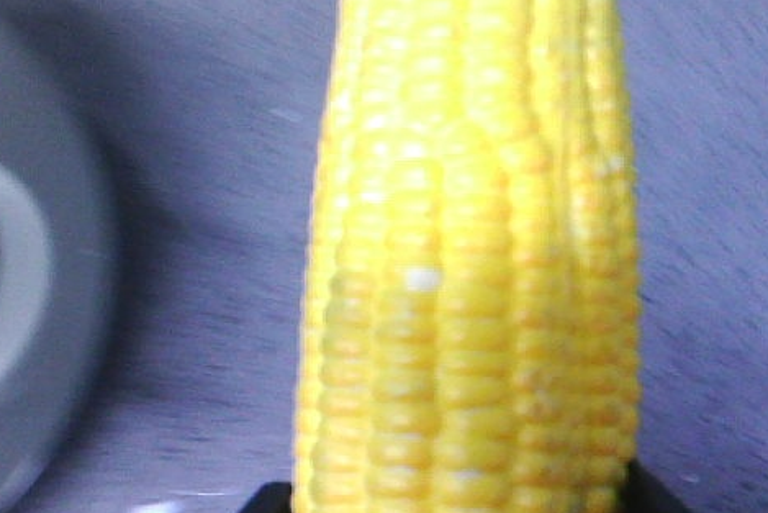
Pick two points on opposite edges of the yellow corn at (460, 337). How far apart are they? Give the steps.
Real size ≈ 4.4 cm
Edges: (303, 337), (636, 337)
Size in the image = 636 - 303 = 333 px
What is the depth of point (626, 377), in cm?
10.7
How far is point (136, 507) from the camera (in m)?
0.301
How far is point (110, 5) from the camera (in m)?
0.357
